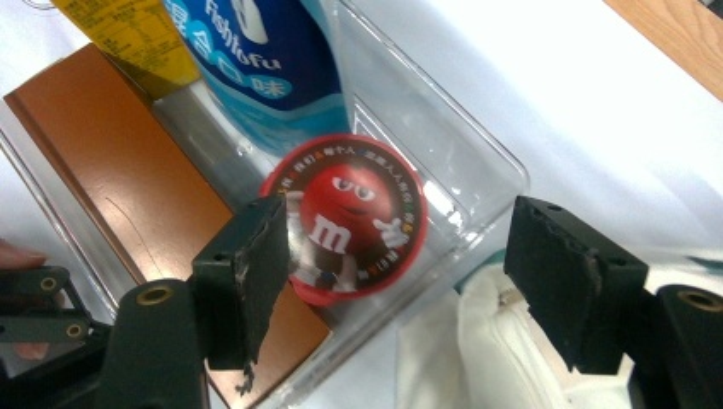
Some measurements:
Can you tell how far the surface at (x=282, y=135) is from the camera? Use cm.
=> 17.5 centimetres
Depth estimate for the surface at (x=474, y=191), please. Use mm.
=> 228 millimetres
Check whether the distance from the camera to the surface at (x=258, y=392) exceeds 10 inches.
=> no
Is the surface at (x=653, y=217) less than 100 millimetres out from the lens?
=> no
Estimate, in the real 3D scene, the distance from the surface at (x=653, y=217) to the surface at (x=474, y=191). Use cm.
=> 11.0 centimetres
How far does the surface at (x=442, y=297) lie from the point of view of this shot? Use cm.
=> 20.6 centimetres
